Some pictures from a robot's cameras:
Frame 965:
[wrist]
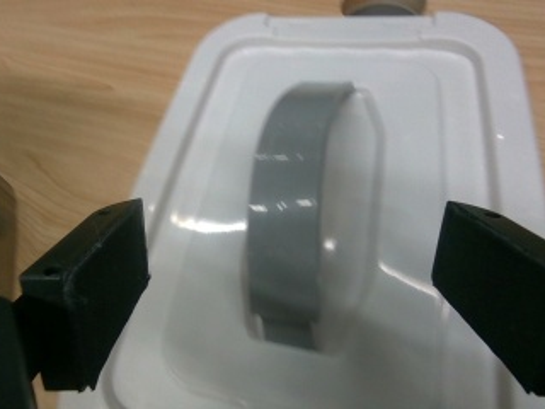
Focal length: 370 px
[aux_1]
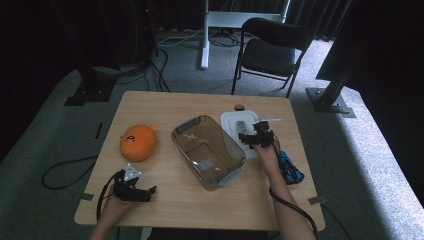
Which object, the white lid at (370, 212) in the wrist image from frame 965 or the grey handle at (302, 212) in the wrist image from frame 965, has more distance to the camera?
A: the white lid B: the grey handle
A
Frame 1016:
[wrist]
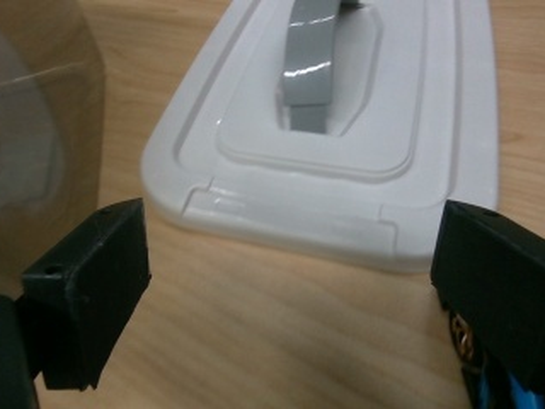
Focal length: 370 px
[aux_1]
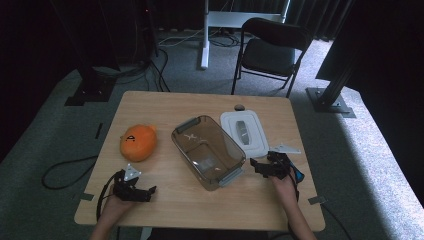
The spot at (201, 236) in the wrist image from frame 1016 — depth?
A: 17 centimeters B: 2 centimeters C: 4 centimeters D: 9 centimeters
A
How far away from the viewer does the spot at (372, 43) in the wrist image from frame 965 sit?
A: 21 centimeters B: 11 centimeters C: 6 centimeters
A
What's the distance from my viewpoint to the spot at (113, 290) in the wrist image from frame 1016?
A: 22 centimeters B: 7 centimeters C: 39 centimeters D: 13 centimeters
B
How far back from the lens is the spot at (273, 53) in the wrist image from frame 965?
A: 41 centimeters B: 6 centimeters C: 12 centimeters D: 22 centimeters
D
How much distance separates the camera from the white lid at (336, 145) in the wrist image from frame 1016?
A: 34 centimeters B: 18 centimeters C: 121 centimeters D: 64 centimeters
B
